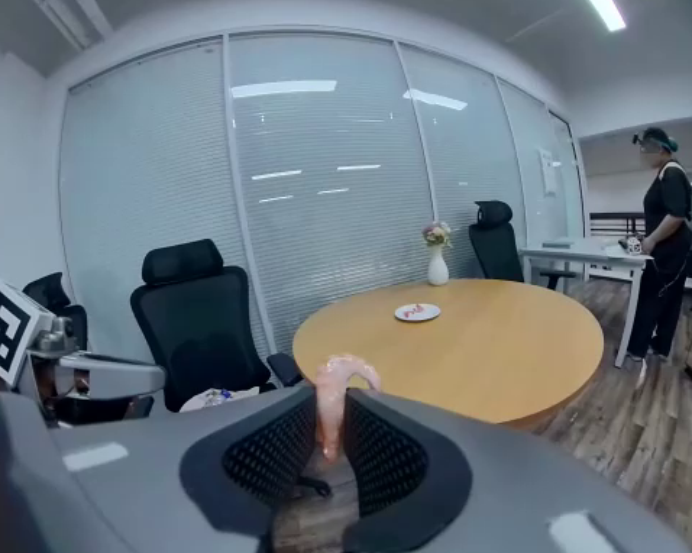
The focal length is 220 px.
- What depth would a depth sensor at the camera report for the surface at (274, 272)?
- 1042 millimeters.
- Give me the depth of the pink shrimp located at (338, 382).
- 115 millimeters.
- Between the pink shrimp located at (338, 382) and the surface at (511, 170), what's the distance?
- 2084 millimeters.
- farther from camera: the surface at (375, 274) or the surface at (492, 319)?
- The surface at (375, 274).
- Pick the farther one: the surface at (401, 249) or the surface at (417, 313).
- The surface at (401, 249).
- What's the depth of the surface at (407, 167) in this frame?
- 1173 millimeters.
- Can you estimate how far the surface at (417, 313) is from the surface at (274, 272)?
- 692 millimeters.
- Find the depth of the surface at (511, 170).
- 1435 millimeters.
